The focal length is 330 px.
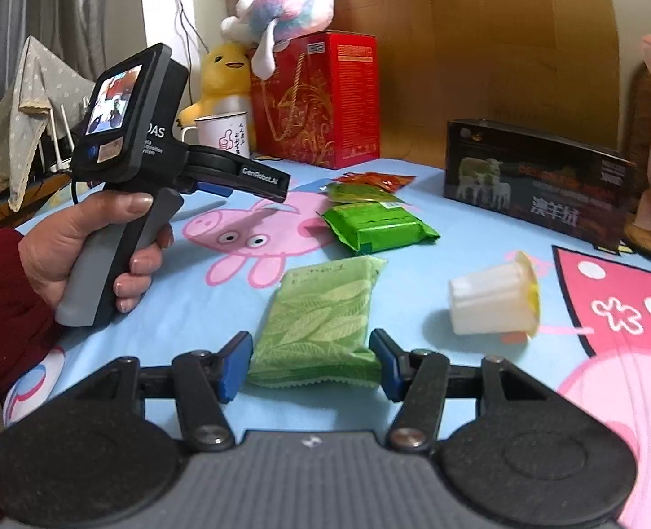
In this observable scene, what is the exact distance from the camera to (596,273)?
20.7 centimetres

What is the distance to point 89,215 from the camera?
0.17 m

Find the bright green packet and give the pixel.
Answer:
(378, 227)

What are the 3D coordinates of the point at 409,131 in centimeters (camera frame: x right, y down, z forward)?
(14.0, -21.9, 51.1)

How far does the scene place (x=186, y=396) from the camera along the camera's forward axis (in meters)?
0.07

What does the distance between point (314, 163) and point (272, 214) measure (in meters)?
0.20

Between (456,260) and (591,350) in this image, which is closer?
(591,350)

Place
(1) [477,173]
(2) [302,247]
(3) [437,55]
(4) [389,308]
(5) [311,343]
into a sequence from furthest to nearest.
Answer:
(3) [437,55] → (1) [477,173] → (2) [302,247] → (4) [389,308] → (5) [311,343]

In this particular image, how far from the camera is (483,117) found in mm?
419

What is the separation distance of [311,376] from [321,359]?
0.01m

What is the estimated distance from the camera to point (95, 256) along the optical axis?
0.18 m

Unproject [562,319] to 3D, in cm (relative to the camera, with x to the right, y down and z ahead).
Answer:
(15.1, 3.5, 17.1)

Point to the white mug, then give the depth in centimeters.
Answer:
(223, 133), 49.8 centimeters

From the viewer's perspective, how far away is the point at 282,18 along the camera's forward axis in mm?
395

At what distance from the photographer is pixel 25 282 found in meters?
0.16

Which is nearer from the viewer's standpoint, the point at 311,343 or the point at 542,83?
the point at 311,343

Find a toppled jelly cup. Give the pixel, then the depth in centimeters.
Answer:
(493, 301), 15.0 centimeters

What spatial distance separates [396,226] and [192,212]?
23.7 cm

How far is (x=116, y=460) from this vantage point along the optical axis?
1.67 inches

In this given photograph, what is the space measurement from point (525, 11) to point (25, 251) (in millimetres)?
588
